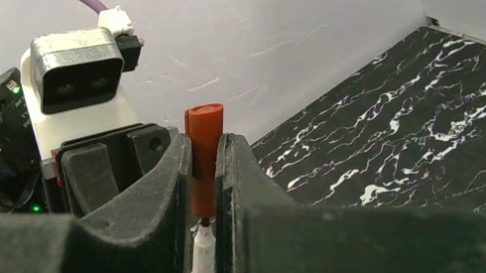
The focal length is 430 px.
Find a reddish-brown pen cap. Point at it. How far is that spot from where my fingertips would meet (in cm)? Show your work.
Where the fingertips would meet: pixel (209, 142), depth ≈ 14.9 cm
Reddish-brown pen cap: pixel (205, 117), depth ≈ 13.8 cm
Ahead = object depth - fingertip depth = 13.8 - 14.9 = -1.1 cm
Right of the fingertips ≈ -0.1 cm
Down from the fingertips ≈ -0.9 cm
Total distance = √(ahead² + right² + down²) = √((-1.1)² + (-0.1)² + (-0.9)²) = 1.4 cm
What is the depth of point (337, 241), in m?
0.03
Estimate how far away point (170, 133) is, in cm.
25.6
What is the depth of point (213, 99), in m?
0.80
